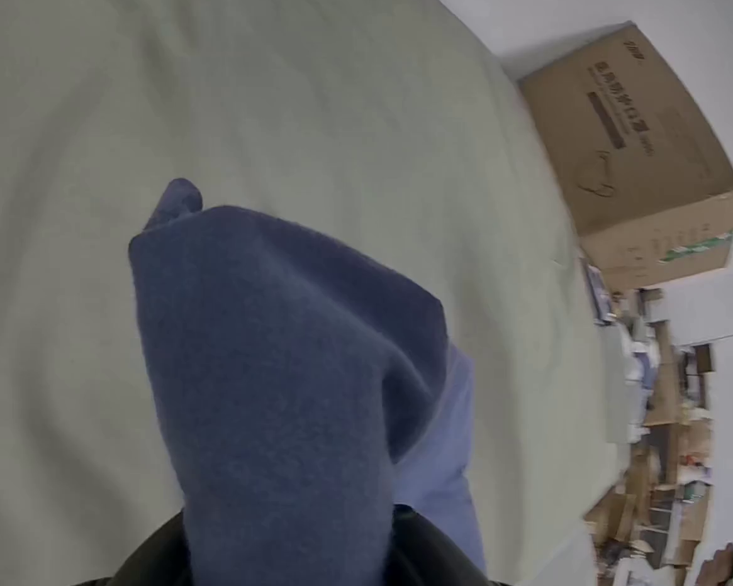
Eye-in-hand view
Q1. Could you estimate how far pixel (517, 248) is from the camera (centimetres)? Reply in plain English.
A1. The camera depth at pixel (517, 248) is 44.8 cm.

Q2. Give the depth of pixel (253, 473) relative to the camera. Give it in centimetres. Reply in plain English.
A2. In this image, the depth of pixel (253, 473) is roughly 6.0 cm.

Q3. Which is the more distant of pixel (9, 437) and pixel (151, 524)? Reply in plain English.
A3. Between pixel (9, 437) and pixel (151, 524), the more distant from the lens is pixel (151, 524).

Q4. Need the closer of pixel (52, 213) and pixel (492, 212) to the camera. Reply in plain English.
A4. Between pixel (52, 213) and pixel (492, 212), the lens is nearest to pixel (52, 213).

Q5. Distance from pixel (167, 88) to pixel (52, 213) (centimetres)? Reply in plain English.
A5. A straight line from pixel (52, 213) to pixel (167, 88) would be 10.3 cm long.

Q6. pixel (167, 88) further than 30 cm from cam
Yes or no?
A6. No

